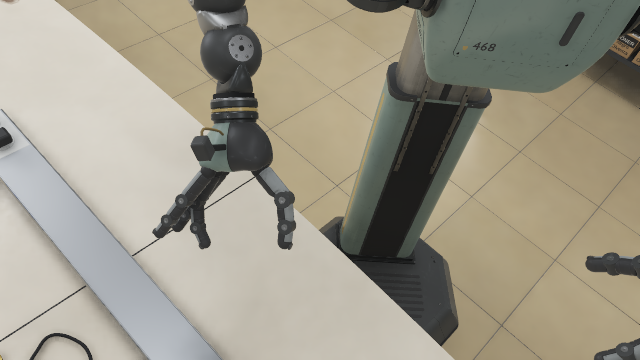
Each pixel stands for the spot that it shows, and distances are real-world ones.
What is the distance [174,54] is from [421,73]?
1.74 m

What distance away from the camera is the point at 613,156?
2.56 m

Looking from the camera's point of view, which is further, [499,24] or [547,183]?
[547,183]

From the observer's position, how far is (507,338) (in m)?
1.89

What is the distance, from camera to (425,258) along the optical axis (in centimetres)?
174.0

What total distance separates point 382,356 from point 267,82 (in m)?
1.76

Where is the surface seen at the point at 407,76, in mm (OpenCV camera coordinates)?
(186, -220, 1156)

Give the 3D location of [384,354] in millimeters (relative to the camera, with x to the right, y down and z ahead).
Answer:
(120, 323, 1010)

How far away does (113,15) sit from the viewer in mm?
2698

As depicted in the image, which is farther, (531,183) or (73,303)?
(531,183)

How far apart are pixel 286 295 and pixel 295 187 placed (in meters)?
1.14

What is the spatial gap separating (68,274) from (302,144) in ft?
4.60

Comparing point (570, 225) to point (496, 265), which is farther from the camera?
point (570, 225)

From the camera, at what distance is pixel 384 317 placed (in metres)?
1.06

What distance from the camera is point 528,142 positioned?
8.320 ft

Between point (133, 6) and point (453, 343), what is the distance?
220.4cm

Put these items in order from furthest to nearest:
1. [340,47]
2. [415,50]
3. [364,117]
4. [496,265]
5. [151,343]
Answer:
[340,47] > [364,117] > [496,265] > [415,50] > [151,343]

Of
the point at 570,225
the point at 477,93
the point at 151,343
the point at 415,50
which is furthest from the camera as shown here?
the point at 570,225

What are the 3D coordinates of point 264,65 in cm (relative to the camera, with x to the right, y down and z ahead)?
(-26.7, -55.0, 262.0)

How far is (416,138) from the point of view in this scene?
1.29 meters

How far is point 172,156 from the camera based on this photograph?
123.6 centimetres

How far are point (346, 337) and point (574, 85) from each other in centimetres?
238.4

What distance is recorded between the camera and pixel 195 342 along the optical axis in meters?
0.95
